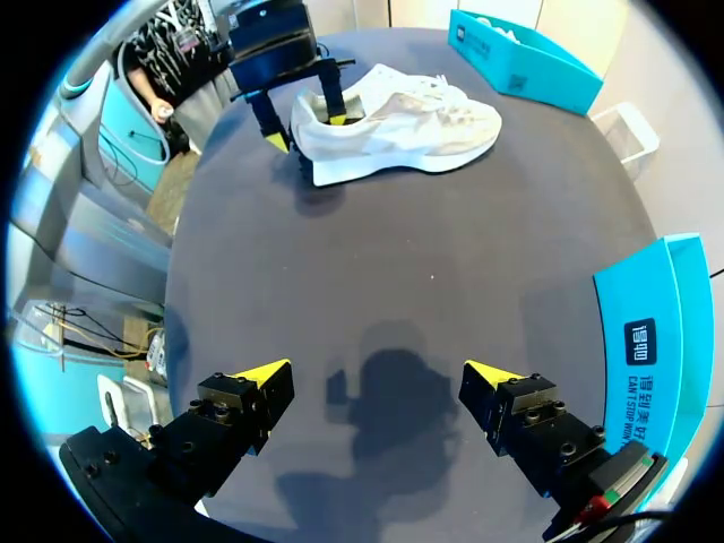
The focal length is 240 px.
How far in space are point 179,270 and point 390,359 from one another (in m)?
0.34

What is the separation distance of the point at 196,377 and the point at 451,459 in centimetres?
33.7

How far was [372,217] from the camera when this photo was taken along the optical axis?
27.5cm

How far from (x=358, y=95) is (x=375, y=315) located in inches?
10.50

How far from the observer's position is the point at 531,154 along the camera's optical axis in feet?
0.96

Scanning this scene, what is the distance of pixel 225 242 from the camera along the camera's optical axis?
11.13 inches

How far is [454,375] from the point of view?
222 millimetres

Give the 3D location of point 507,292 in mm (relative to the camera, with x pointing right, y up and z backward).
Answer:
(146, -16, -241)

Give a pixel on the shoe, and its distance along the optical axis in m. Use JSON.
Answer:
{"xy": [396, 126], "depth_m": 0.216}

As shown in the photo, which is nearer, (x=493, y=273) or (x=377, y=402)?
(x=377, y=402)

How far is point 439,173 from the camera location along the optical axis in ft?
0.94

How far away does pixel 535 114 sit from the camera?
1.065ft

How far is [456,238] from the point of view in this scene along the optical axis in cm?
26.1

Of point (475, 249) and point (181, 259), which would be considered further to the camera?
point (181, 259)

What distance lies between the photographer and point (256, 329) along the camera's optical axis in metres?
0.25

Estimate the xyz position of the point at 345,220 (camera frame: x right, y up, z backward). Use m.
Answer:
(-0.039, 0.069, -0.276)

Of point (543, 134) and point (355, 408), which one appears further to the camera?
point (543, 134)

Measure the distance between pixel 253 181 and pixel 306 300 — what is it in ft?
0.70
